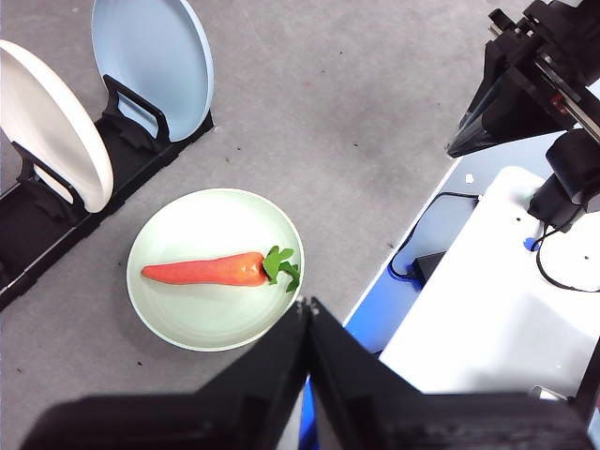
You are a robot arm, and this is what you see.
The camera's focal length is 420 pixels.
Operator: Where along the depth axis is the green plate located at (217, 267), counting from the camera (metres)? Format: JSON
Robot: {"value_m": 0.47}
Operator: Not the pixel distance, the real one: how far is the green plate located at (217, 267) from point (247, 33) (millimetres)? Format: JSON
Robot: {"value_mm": 432}
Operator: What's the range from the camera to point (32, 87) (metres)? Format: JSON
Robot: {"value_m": 0.45}
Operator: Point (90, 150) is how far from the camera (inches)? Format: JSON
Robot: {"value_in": 16}
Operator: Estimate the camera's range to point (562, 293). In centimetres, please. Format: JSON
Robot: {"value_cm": 52}
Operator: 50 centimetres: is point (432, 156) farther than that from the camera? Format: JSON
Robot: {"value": true}
